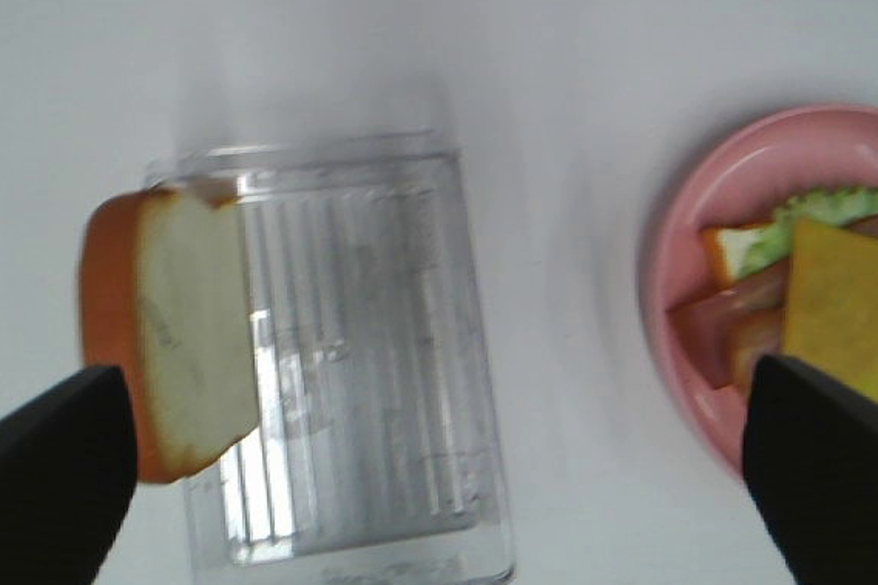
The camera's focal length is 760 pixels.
* **end effector advance needed to reach the cheese slice seen at (860, 301) (millimetres):** 223
* **gripper lateral delta to the cheese slice seen at (860, 301) (millimetres):** right: 203
